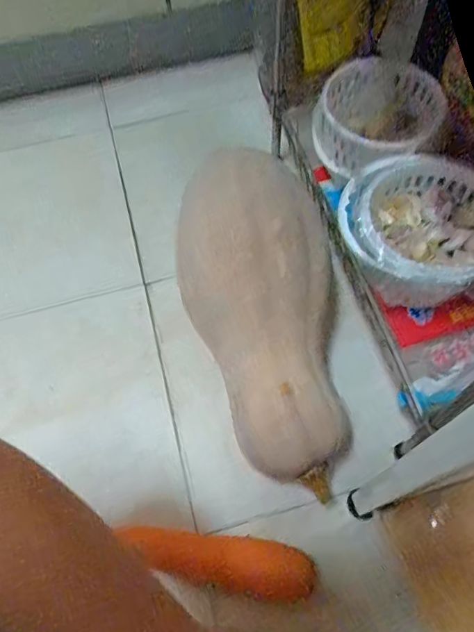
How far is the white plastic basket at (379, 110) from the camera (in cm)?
56.5
